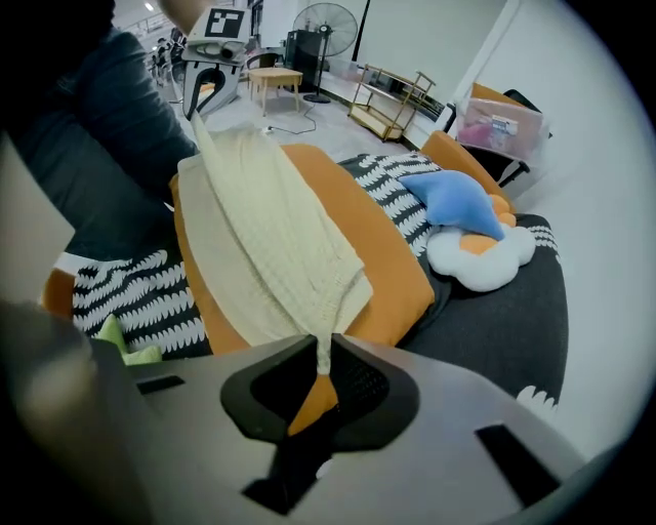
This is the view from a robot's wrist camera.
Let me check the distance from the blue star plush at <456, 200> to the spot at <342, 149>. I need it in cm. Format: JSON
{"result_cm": 118.5}
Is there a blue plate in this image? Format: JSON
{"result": false}
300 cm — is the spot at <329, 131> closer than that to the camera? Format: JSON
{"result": true}
